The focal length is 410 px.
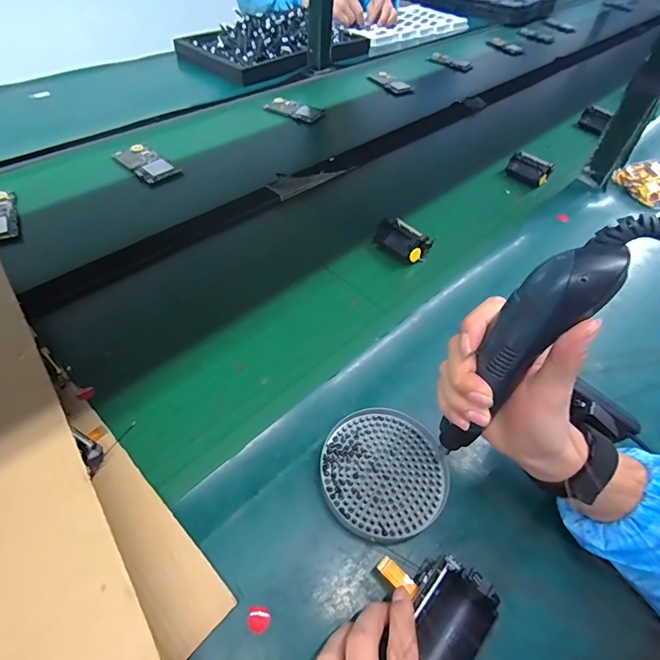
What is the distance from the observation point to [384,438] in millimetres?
391

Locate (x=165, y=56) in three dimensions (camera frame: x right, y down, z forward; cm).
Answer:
(-40.9, -67.9, 101.3)

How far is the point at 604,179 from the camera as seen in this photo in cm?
69.1

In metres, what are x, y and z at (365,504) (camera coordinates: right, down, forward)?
(0.031, 0.151, 0.353)

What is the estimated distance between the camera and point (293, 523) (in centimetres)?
34.7

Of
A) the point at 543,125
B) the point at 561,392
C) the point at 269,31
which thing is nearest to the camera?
the point at 561,392

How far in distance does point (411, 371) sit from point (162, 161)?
545mm

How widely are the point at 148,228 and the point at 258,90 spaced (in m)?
0.542

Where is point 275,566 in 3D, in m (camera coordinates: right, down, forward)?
(-0.044, 0.189, 0.327)

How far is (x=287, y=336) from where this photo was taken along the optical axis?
1.580 ft

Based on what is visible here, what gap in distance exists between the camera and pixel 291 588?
319 mm

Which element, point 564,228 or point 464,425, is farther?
point 564,228

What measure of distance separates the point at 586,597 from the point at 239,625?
0.919ft

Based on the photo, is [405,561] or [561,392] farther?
[405,561]

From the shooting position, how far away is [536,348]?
0.835ft

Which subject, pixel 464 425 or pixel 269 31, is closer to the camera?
pixel 464 425

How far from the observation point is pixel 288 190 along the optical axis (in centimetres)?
65.9

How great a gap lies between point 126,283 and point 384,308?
0.341 metres

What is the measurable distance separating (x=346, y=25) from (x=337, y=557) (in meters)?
1.347

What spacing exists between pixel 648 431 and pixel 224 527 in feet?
1.475

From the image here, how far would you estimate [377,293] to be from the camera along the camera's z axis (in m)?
0.535

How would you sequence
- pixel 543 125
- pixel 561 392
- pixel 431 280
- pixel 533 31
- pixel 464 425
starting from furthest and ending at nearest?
1. pixel 533 31
2. pixel 543 125
3. pixel 431 280
4. pixel 464 425
5. pixel 561 392

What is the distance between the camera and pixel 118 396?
1.380 ft
